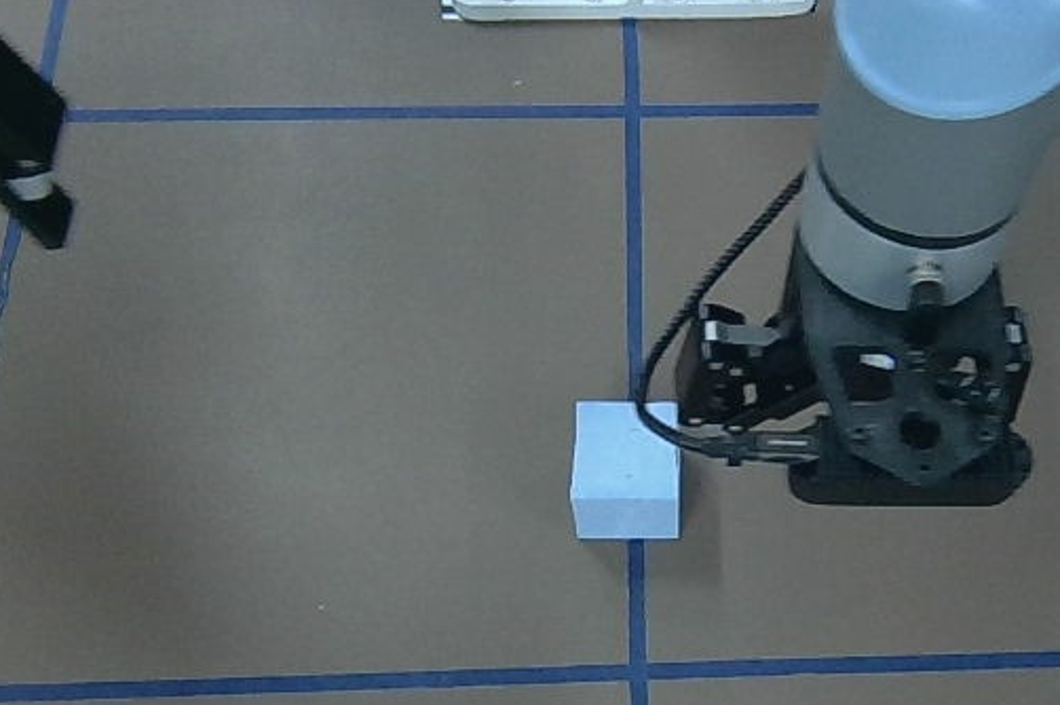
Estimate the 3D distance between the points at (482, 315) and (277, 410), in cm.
13.9
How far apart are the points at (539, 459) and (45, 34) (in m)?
0.477
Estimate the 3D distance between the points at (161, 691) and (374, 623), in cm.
12.1
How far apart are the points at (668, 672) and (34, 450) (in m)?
0.406
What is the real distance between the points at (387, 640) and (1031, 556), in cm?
38.3
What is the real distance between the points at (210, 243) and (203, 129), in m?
0.091
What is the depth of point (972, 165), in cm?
44.7
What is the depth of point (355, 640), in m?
0.836
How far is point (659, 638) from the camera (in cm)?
84.0
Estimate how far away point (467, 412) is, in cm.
89.4
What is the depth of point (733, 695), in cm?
83.4
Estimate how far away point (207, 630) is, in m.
0.835
